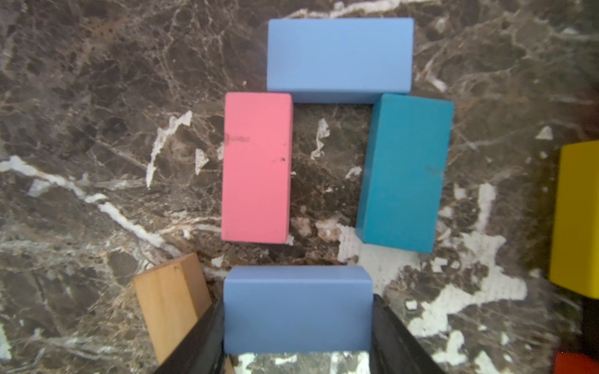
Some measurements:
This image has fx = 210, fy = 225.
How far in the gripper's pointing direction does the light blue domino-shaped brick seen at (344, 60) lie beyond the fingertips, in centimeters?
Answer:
Approx. 3.8 cm
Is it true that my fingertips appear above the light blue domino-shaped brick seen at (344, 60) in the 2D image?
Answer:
No
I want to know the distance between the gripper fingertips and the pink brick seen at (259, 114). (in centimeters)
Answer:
Approx. 8.2 cm
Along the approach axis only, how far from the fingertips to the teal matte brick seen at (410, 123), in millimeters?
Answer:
Approx. 27 mm
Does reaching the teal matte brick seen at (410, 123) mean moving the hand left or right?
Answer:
Right
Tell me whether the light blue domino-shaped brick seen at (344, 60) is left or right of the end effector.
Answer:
Right
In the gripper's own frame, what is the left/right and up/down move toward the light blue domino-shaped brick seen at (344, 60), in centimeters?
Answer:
Right by 1.9 cm, then up by 9.3 cm
